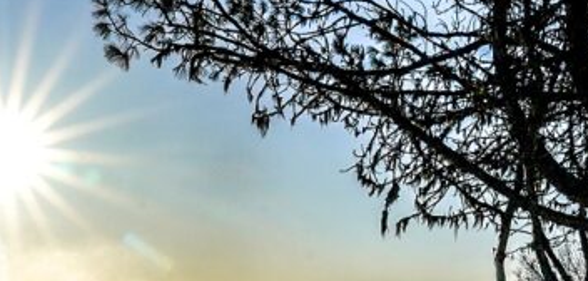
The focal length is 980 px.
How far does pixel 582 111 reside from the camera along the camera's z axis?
4512mm

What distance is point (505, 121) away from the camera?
443 centimetres

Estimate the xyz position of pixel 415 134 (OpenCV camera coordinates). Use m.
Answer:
(0.53, -0.03, 4.30)

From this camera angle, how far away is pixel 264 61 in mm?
4417

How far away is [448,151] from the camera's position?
4.26 metres

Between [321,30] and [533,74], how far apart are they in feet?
3.22

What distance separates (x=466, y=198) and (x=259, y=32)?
4.12 ft

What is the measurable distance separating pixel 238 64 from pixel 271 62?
5.9 inches

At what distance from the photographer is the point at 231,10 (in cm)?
461

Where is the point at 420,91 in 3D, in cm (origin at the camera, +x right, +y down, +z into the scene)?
(58, -23, 449)

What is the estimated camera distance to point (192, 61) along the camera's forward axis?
4.48 meters

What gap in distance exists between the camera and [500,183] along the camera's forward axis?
13.8ft

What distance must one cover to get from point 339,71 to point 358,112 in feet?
1.22

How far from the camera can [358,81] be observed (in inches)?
174

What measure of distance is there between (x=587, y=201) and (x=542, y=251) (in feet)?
1.08

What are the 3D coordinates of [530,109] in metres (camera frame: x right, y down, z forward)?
(1.04, -0.14, 4.28)

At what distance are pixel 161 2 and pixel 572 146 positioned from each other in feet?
6.69

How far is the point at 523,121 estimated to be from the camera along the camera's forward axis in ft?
13.2
